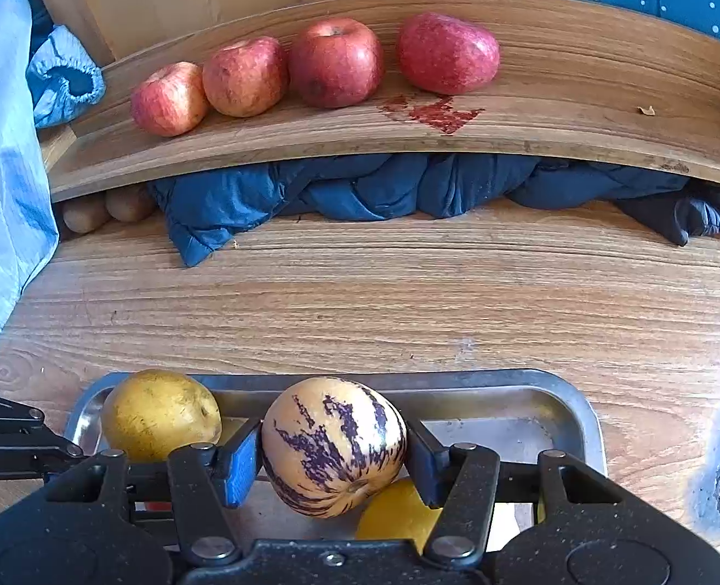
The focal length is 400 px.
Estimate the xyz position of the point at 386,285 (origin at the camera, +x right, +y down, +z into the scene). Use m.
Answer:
(0.016, -0.004, 0.253)

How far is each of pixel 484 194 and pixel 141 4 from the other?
0.351 metres

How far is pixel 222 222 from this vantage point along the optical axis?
28.7 centimetres

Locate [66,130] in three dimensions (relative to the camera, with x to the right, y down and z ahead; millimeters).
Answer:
(-327, -194, 352)

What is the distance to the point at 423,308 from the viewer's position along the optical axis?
0.781 feet

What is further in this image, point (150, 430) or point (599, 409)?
point (599, 409)

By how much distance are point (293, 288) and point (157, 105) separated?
0.572 ft

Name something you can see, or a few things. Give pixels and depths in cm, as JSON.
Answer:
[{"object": "tabletop", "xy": [384, 309], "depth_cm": 24.2}, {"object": "pepino melon", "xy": [333, 446], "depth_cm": 11.0}, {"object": "wooden shelf", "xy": [576, 112], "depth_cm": 23.3}, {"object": "metal tray", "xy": [578, 410], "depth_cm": 17.1}]

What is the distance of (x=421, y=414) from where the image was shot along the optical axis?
0.195 meters

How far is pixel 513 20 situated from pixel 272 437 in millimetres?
314

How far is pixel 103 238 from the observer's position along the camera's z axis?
1.131 ft

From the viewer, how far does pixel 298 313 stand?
0.819ft

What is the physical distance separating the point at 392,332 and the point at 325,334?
39mm

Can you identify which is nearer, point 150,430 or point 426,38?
point 150,430

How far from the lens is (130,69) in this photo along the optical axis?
0.997 feet

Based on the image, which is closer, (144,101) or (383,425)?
(383,425)

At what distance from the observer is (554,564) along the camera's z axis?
46 millimetres

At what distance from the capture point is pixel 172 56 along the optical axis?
29.5cm
